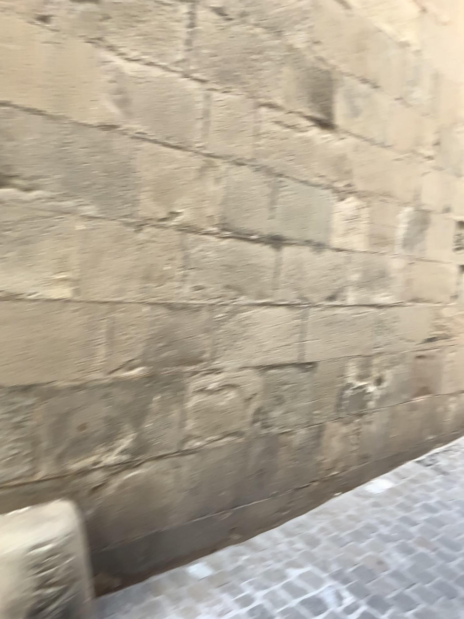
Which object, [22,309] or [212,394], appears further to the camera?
[212,394]

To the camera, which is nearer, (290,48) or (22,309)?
(22,309)

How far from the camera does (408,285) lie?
3.29m

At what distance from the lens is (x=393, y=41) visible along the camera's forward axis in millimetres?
2840

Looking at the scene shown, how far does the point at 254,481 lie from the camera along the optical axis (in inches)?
98.4

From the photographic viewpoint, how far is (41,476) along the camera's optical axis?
1831 millimetres

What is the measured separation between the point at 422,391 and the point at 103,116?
284 centimetres

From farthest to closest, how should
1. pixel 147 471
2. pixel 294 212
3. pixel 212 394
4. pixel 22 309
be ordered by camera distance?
pixel 294 212, pixel 212 394, pixel 147 471, pixel 22 309

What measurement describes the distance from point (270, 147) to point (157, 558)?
1.85 metres

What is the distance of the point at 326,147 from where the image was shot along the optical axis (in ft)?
8.38

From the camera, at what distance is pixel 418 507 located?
9.16 ft

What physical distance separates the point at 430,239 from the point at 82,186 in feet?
8.00

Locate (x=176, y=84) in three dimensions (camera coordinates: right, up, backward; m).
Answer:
(-0.22, 0.85, -1.97)

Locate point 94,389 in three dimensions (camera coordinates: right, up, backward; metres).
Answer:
(-0.52, -0.30, -1.92)

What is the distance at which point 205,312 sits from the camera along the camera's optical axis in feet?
7.18

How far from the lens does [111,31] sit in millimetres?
1796

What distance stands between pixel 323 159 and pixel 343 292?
0.71 metres

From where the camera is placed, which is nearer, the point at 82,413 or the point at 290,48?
the point at 82,413

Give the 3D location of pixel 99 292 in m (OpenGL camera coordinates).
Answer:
(-0.49, 0.06, -1.88)

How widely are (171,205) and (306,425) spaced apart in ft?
4.58

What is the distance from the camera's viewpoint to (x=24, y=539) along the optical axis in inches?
65.1

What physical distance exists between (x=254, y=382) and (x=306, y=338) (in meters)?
0.40

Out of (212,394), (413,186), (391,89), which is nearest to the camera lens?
(212,394)
